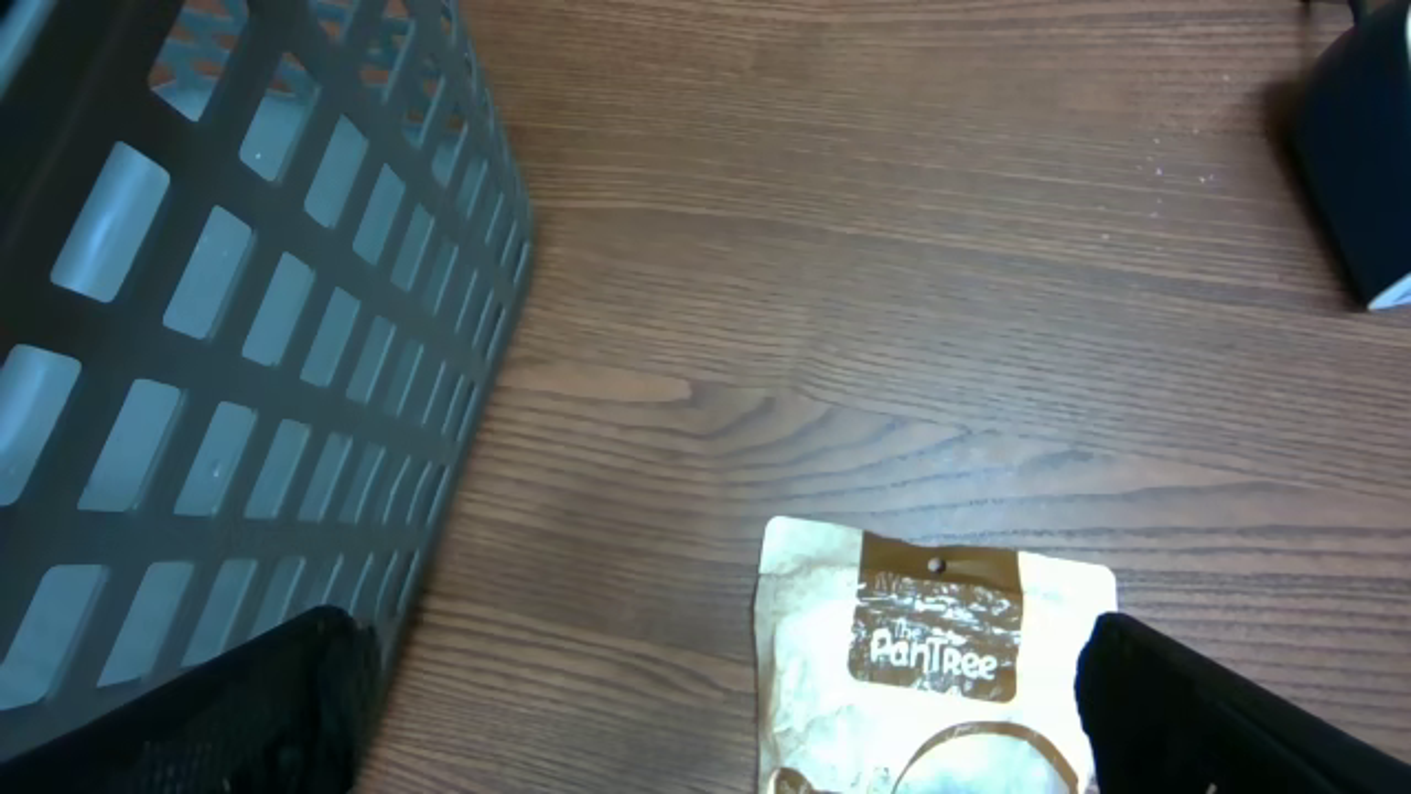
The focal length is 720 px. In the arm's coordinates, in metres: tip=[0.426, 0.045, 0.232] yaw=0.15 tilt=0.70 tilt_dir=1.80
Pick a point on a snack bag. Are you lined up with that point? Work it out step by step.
Snack bag: pixel (918, 640)
Where the gripper would land if lowered straight down: (737, 599)
Error right in the image ~ 0.080 m
Error up in the image ~ -0.017 m
Image right, in the arm's axes = (cos(yaw), sin(yaw)) = (cos(0.15), sin(0.15)) = (0.989, 0.149)
Image up, in the arm's axes = (-sin(yaw), cos(yaw)) = (-0.149, 0.989)
Move = error right * image right + error up * image up = 0.080 * (0.989, 0.149) + (-0.017) * (-0.149, 0.989) = (0.082, -0.005) m
Target = tip + move = (0.426, 0.045) + (0.082, -0.005) = (0.508, 0.040) m
Distance to move = sqrt(0.082**2 + (-0.005)**2) = 0.082 m
Lined up (within 0.02 m)? 0.082 >= 0.02, so no
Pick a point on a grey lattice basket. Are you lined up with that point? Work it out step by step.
Grey lattice basket: pixel (267, 219)
Where the gripper would land if lowered straight down: (737, 599)
Error right in the image ~ -0.104 m
Error up in the image ~ 0.089 m
Image right, in the arm's axes = (cos(yaw), sin(yaw)) = (cos(0.15), sin(0.15)) = (0.989, 0.149)
Image up, in the arm's axes = (-sin(yaw), cos(yaw)) = (-0.149, 0.989)
Move = error right * image right + error up * image up = -0.104 * (0.989, 0.149) + 0.089 * (-0.149, 0.989) = (-0.116, 0.073) m
Target = tip + move = (0.426, 0.045) + (-0.116, 0.073) = (0.310, 0.118) m
Distance to move = sqrt((-0.116)**2 + 0.073**2) = 0.137 m
Lined up (within 0.02 m)? 0.137 >= 0.02, so no
